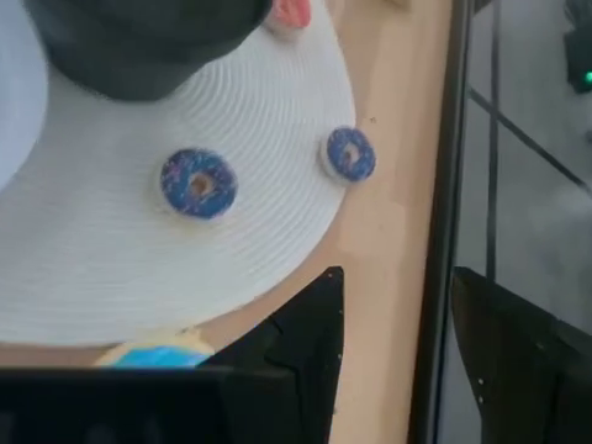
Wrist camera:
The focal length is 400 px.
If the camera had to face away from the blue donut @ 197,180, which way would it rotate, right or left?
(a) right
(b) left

(a)

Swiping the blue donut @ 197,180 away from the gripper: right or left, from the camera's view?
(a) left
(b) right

(a)

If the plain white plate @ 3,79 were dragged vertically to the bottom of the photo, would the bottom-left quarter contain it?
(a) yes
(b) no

(a)

